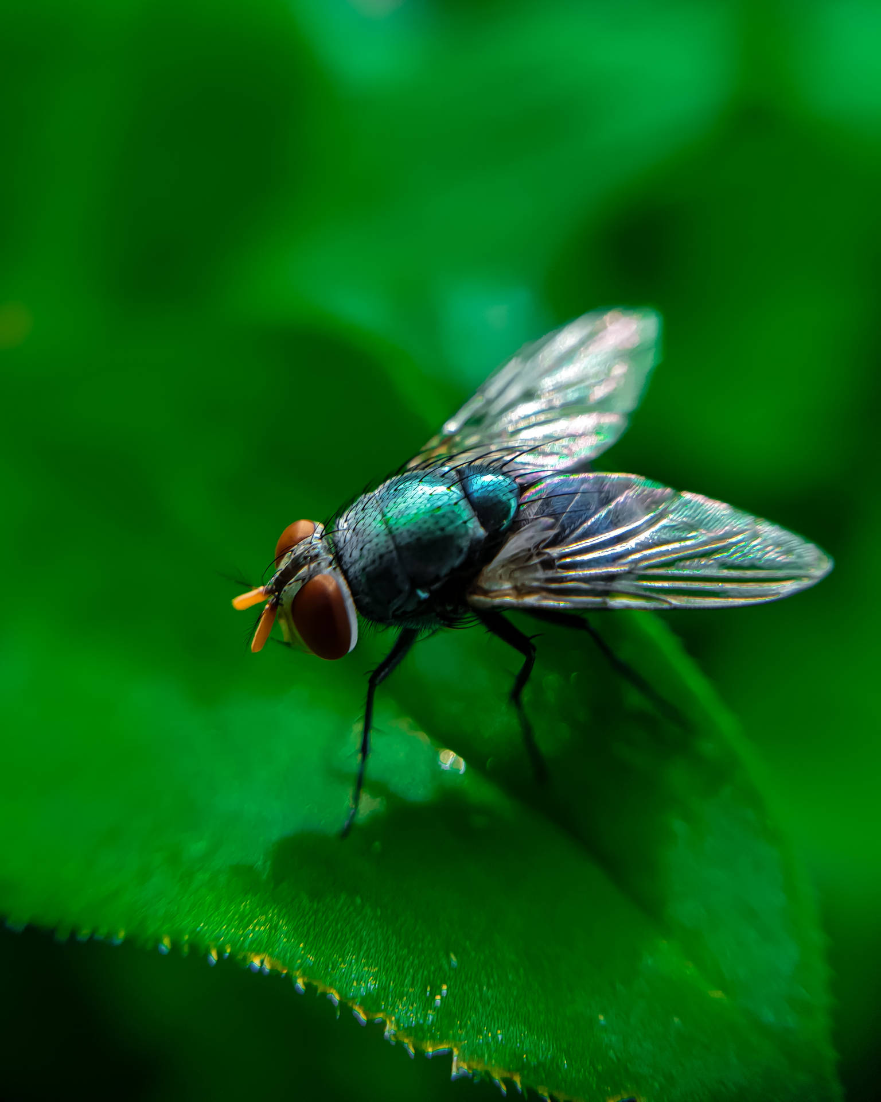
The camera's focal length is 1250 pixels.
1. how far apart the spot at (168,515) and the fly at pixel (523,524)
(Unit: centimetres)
around 0.7 cm
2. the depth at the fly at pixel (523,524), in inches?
around 0.9 in
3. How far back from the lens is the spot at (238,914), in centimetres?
around 1.9 cm
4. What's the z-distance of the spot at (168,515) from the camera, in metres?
around 0.024 m
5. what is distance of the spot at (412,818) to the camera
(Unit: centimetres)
around 2.1 cm
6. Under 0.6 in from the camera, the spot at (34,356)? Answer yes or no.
no
